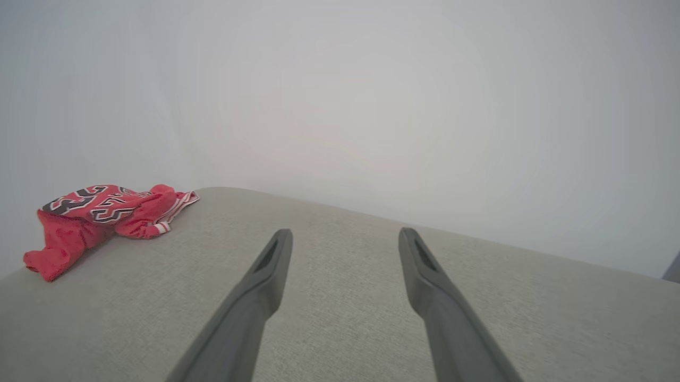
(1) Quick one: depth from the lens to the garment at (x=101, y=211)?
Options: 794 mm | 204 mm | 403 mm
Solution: 403 mm
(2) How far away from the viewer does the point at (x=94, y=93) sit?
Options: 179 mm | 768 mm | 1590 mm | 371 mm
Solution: 768 mm
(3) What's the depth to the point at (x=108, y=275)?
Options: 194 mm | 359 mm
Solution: 359 mm
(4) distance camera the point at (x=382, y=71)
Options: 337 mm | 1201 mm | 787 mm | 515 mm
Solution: 515 mm
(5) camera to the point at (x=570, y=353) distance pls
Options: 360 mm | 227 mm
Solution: 227 mm
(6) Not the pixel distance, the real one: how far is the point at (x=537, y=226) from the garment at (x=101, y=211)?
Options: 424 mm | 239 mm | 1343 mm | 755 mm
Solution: 755 mm
